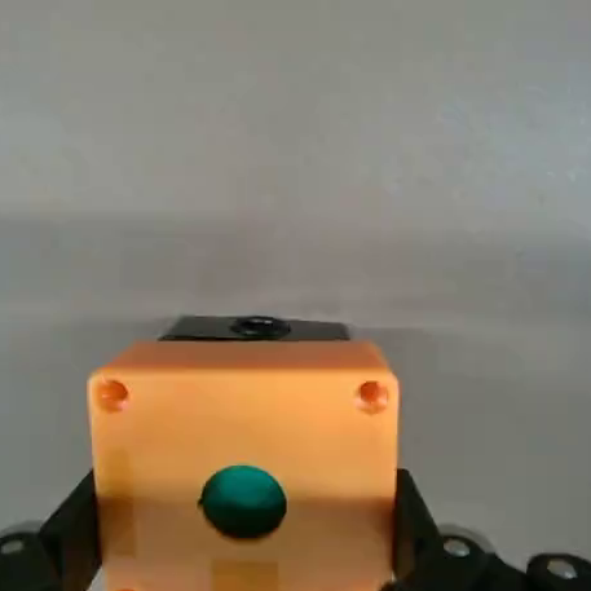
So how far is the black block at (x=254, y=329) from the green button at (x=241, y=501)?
72 millimetres
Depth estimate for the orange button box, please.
127 millimetres
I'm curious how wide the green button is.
22 millimetres
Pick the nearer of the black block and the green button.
The green button
